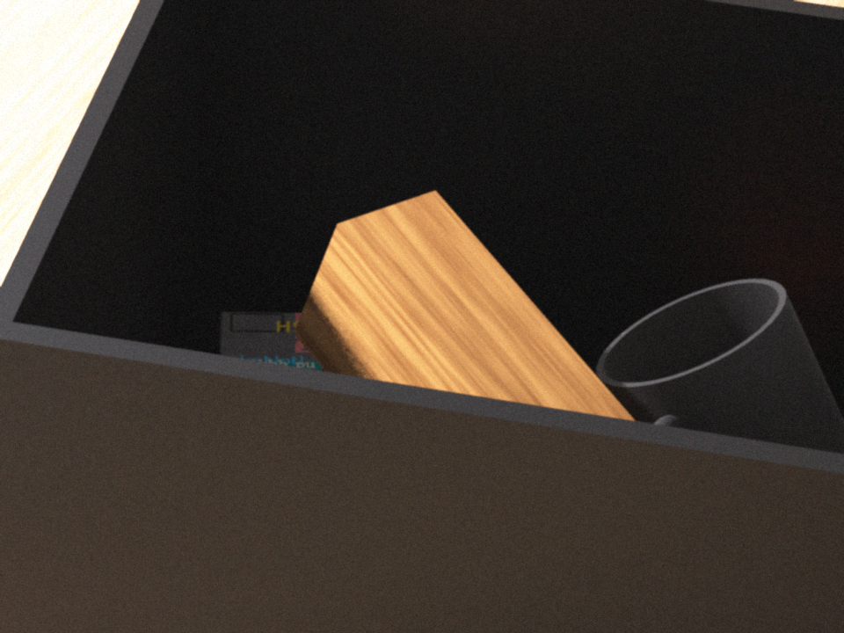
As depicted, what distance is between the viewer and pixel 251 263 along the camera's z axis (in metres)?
1.307

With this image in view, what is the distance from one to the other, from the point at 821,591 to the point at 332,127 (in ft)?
1.243

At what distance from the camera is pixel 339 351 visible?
1.083 meters

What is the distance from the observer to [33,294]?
1.003m

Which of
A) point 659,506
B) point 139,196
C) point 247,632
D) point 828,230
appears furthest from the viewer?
point 828,230

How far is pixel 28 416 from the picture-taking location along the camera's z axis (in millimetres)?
992

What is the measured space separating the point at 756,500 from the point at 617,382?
0.124m

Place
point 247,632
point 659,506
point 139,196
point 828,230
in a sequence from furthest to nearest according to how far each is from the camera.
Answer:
point 828,230
point 139,196
point 247,632
point 659,506

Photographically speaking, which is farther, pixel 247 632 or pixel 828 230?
pixel 828 230

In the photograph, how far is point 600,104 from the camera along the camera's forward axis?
47.68 inches

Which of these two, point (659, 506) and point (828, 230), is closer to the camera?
point (659, 506)

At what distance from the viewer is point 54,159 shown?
142.0 centimetres

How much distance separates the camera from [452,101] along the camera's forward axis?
122.5cm

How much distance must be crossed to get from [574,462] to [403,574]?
0.300 feet

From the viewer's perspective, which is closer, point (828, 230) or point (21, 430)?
point (21, 430)

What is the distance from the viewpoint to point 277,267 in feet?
4.283

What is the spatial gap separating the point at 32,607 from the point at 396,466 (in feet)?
0.579

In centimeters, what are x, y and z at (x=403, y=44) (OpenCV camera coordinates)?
(-0.9, -12.3, 121.0)

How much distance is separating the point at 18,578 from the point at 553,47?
1.128 ft

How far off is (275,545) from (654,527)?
145 mm

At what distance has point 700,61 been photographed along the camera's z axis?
3.894ft

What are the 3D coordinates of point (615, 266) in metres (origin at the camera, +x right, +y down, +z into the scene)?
(0.092, -0.023, 1.268)

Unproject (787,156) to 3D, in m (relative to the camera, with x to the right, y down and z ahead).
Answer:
(0.165, -0.072, 1.210)
